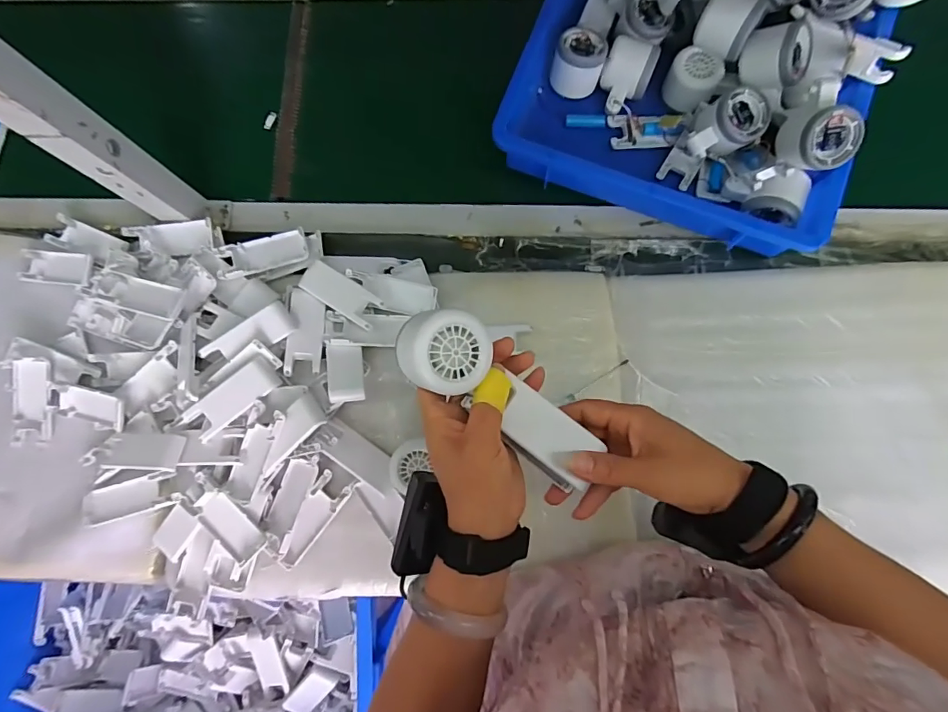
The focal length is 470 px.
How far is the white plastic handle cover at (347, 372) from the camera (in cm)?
51.5
